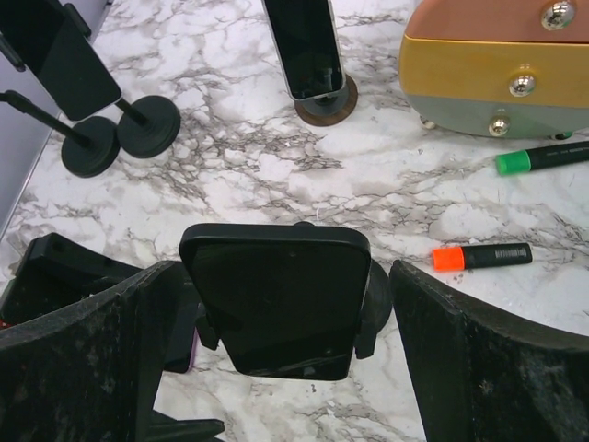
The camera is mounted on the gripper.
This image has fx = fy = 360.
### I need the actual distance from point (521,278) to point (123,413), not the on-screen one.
approx 17.0 inches

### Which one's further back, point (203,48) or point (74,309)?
Point (203,48) is the more distant one.

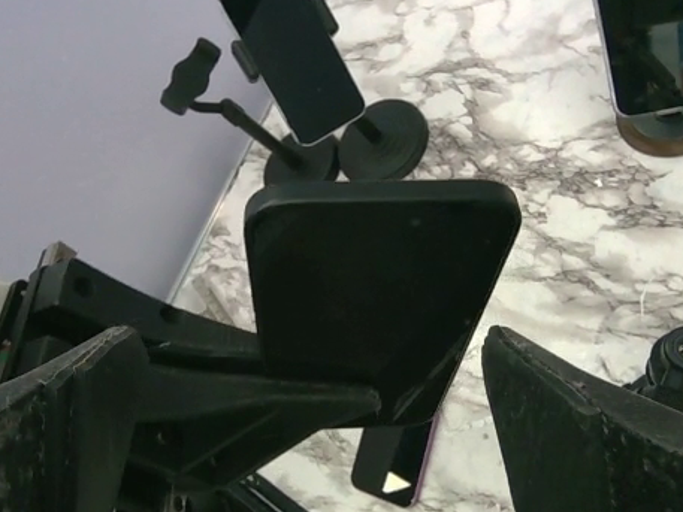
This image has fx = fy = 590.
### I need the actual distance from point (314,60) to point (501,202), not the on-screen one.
approx 15.7 inches

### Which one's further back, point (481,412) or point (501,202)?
Point (481,412) is the more distant one.

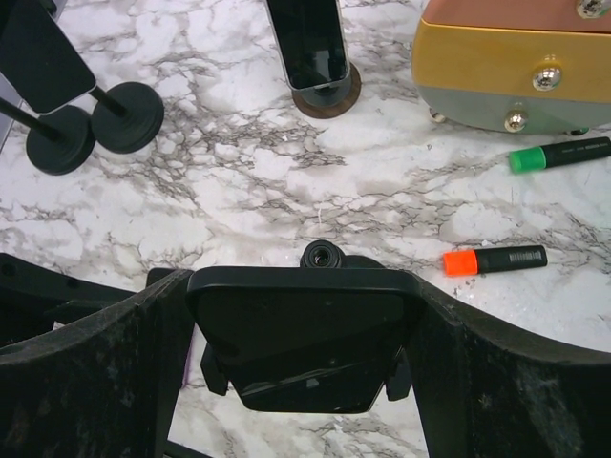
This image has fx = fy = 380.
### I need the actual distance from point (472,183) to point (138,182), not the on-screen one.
approx 17.4 inches

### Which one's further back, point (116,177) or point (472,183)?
Point (116,177) is the more distant one.

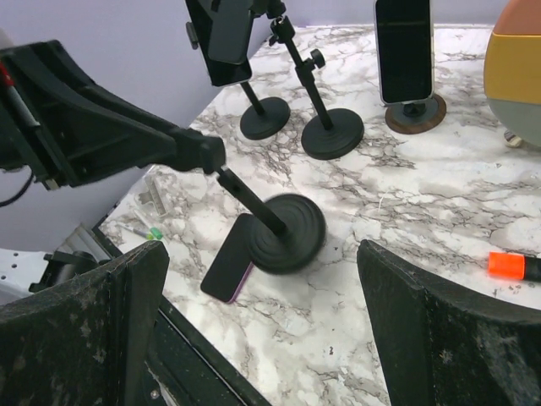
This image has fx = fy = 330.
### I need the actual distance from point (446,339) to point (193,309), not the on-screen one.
approx 19.4 inches

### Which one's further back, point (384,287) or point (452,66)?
Point (452,66) is the more distant one.

